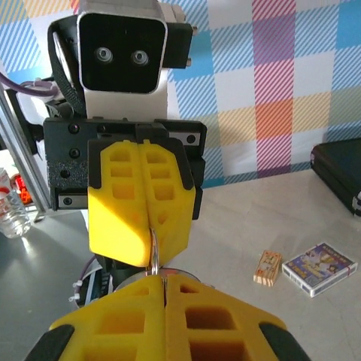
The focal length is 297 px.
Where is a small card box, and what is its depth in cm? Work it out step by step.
Pixel: (320, 266)
Opposite edges: (309, 250), (331, 286)
Span in the image = √((331 - 309)² + (286 - 250)²) = 42 px
True span ≈ 6.1 cm
Depth = focal length · true span / span in the image = 297 · 6.1 / 42 = 43.1 cm
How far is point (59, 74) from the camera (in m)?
0.221
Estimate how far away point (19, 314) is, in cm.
49.0
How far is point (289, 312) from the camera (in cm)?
40.6
